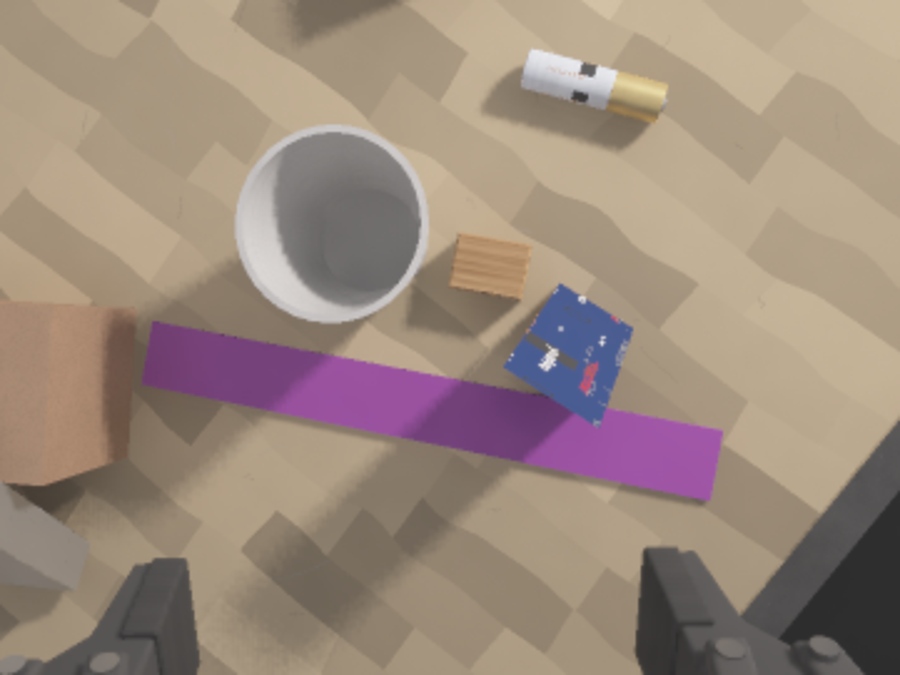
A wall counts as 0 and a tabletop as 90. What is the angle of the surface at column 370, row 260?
90°
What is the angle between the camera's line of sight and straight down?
6°
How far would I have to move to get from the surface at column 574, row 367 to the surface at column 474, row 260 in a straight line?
8 cm
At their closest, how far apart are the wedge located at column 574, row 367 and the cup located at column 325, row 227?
5 cm
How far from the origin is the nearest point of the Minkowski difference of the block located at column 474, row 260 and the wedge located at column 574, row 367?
1 cm
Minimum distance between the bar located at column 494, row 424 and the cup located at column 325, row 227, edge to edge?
3 cm
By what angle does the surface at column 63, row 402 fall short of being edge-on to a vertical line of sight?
0°
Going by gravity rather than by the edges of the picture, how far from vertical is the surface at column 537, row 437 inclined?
90°
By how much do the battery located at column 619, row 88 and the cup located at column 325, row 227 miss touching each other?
7 cm
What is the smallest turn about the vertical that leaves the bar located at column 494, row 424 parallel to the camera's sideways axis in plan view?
10°
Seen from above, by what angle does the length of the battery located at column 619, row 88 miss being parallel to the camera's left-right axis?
17°
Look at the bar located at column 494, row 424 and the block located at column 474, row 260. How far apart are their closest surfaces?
4 cm
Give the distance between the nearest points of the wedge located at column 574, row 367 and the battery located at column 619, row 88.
8 cm
